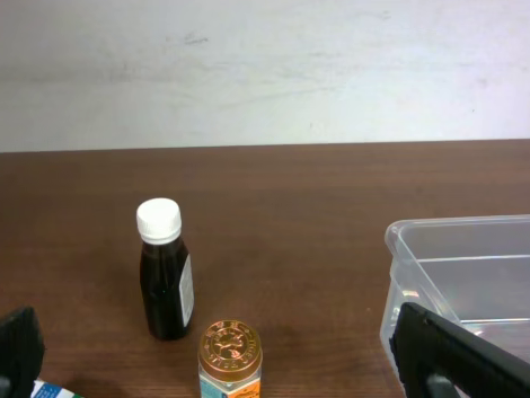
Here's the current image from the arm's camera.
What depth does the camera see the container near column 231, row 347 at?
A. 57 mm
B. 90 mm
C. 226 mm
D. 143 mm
C.

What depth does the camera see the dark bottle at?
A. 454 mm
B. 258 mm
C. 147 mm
B.

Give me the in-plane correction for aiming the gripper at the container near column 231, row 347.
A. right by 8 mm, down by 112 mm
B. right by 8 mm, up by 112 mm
A.

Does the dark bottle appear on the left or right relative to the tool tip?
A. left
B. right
A.

